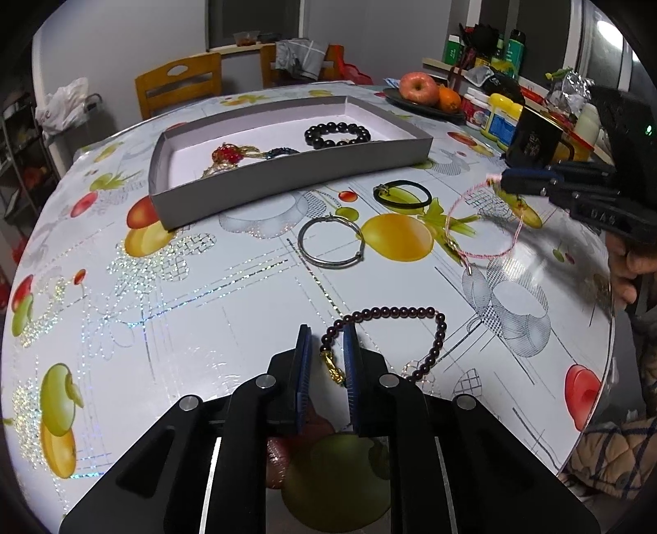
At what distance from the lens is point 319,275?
0.525 feet

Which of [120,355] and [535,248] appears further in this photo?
[535,248]

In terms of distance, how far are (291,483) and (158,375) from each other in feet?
0.297

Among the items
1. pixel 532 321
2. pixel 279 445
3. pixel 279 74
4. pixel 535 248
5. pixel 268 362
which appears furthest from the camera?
pixel 279 74

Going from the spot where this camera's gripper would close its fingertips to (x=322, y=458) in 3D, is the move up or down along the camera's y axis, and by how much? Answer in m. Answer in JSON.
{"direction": "down", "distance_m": 0.051}

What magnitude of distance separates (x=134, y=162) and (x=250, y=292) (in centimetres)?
32.6

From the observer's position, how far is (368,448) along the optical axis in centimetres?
9.7

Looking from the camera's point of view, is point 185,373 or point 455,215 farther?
point 455,215

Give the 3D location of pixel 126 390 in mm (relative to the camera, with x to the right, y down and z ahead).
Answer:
(-117, 69, 99)

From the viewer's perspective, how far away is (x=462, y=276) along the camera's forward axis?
0.166 metres

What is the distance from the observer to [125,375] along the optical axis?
0.342 feet

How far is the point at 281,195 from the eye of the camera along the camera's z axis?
0.213m

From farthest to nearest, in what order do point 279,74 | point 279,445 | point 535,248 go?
point 279,74 > point 535,248 > point 279,445

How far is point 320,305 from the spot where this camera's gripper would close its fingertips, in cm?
2.2

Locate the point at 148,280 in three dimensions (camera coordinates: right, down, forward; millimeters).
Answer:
(-130, 6, 148)

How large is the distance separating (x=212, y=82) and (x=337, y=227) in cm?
115.6

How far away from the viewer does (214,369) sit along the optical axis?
0.117m

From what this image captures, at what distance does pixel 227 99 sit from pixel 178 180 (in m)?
0.397

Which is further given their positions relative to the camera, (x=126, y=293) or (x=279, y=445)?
(x=126, y=293)

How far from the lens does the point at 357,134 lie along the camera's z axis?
0.997 ft

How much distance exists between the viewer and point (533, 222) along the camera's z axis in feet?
0.746

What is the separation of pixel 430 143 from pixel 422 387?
0.259 meters

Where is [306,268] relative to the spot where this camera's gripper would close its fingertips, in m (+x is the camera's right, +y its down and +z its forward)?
(-0.015, -0.037, 0.032)

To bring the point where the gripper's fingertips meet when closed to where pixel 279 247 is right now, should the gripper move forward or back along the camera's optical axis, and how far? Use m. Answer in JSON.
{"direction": "forward", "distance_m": 0.043}

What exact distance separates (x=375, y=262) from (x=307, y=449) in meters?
0.123

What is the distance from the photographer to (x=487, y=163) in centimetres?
31.7

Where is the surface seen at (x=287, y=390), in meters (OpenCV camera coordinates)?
(-0.013, 0.038, 0.075)
